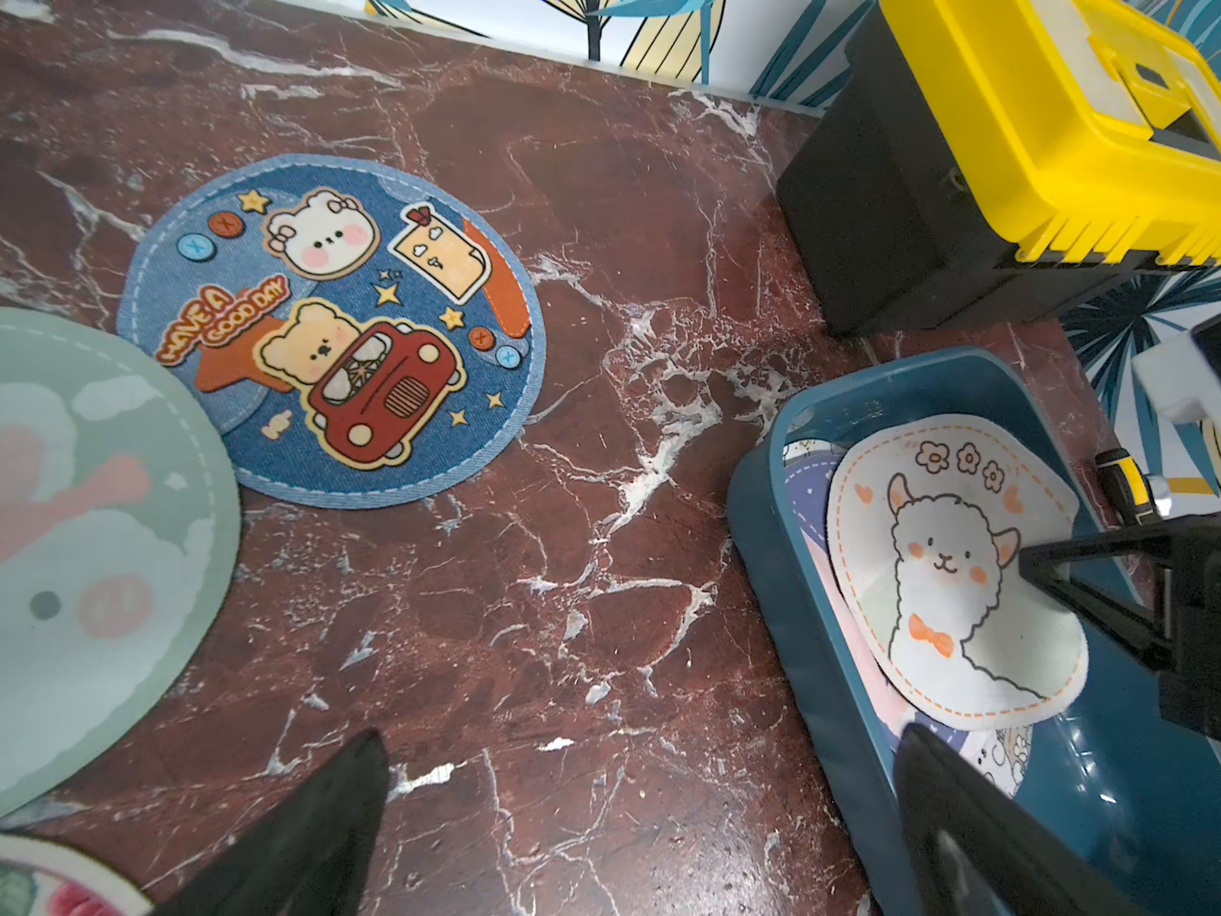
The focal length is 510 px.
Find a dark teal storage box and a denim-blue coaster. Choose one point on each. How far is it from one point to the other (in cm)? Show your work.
Dark teal storage box: pixel (1127, 784), depth ≈ 34.8 cm
Denim-blue coaster: pixel (329, 297), depth ≈ 25.2 cm
Difference in the image plane ≈ 56.0 cm
Depth difference = 34.8 - 25.2 = 9.6 cm
Straight-line distance = √(difference in the image plane² + depth difference²) = √(56.0² + 9.6²) = 56.8 cm
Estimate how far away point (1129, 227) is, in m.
0.32
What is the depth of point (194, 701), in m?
0.19
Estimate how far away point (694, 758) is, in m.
0.26
